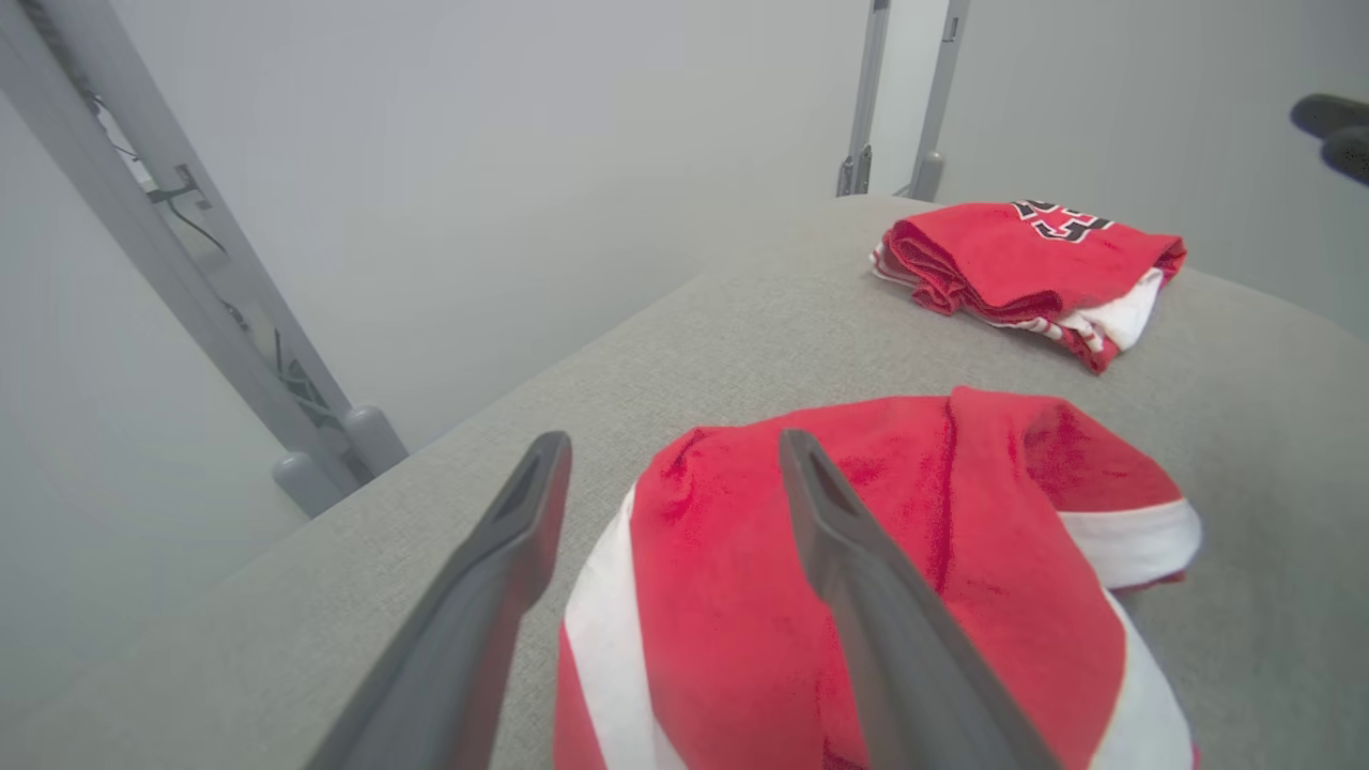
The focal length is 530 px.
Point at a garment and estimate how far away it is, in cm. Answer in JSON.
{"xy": [1052, 271], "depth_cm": 34.7}
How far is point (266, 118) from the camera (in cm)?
38.6
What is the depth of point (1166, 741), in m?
0.140
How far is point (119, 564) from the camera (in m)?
0.426
